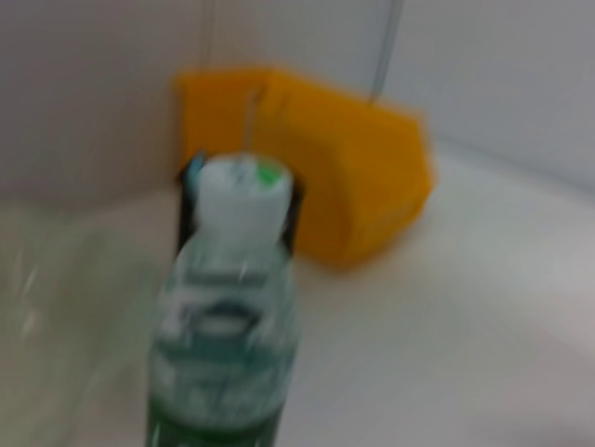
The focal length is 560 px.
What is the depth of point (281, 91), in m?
0.597
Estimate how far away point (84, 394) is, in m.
0.318
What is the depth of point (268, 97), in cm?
60.8
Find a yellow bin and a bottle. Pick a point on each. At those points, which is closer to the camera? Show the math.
Yellow bin: pixel (356, 153), depth ≈ 56.1 cm
Bottle: pixel (226, 339), depth ≈ 20.7 cm
Comparison: 20.7 < 56.1
Closer: bottle
